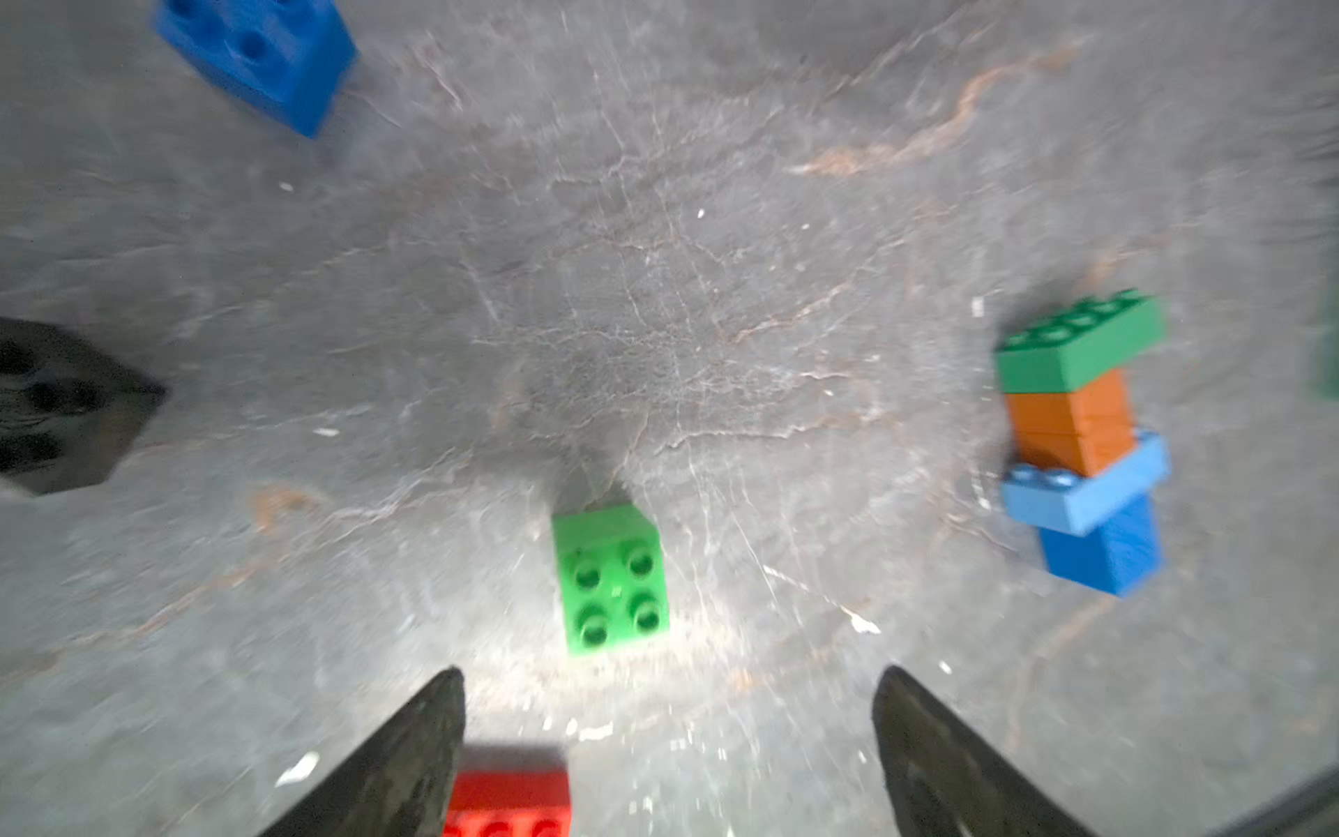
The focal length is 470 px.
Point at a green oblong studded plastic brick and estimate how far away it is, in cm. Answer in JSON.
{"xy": [1057, 356], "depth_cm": 20.2}
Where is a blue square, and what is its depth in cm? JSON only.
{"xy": [1109, 559], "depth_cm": 21.4}
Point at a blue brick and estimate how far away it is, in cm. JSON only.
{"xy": [276, 50], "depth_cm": 12.6}
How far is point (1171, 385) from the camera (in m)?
0.268
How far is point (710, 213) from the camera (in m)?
0.185
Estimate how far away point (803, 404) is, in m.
0.201
